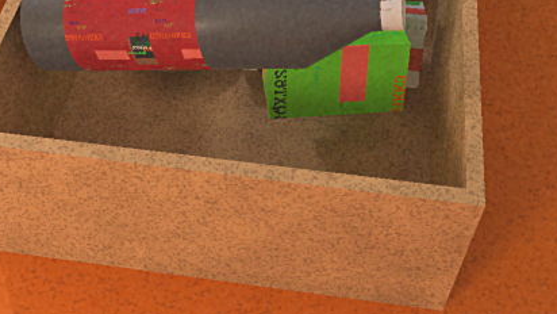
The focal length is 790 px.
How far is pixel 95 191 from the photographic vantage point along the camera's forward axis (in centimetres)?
61.2

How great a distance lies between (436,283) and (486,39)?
33.8cm

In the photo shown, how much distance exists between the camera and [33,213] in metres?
0.65

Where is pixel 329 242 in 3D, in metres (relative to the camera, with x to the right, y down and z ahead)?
(0.040, 0.067, 0.627)

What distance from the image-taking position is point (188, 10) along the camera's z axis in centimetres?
60.7

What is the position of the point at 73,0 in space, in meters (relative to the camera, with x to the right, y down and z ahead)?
(-0.167, -0.127, 0.633)

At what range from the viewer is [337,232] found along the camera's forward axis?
612 millimetres

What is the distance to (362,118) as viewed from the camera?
2.657ft

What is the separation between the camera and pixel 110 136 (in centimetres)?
79.2

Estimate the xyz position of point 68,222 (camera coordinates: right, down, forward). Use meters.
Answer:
(-0.174, 0.054, 0.659)

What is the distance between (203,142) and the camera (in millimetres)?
789

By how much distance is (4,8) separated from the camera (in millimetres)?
660

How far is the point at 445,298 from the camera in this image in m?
0.68
